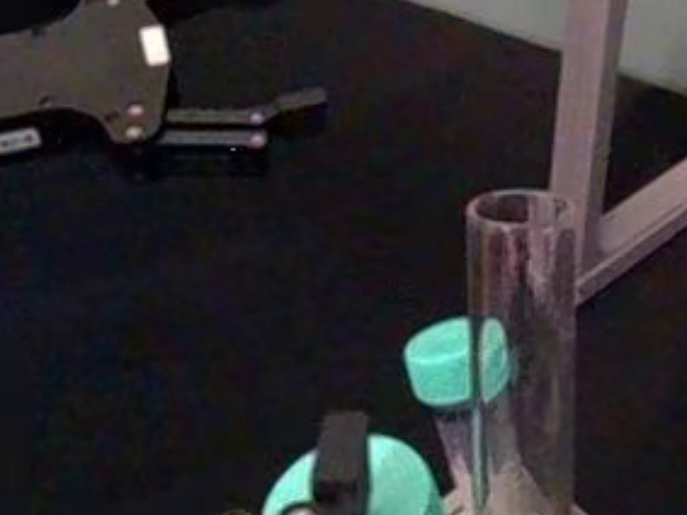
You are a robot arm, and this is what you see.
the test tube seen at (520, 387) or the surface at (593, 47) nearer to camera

test tube seen at (520, 387)

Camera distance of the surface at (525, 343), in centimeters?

13.9

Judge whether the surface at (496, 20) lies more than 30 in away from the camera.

no

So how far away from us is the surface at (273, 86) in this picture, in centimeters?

64.0

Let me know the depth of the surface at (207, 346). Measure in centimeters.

43.3

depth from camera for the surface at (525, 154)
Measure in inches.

20.1

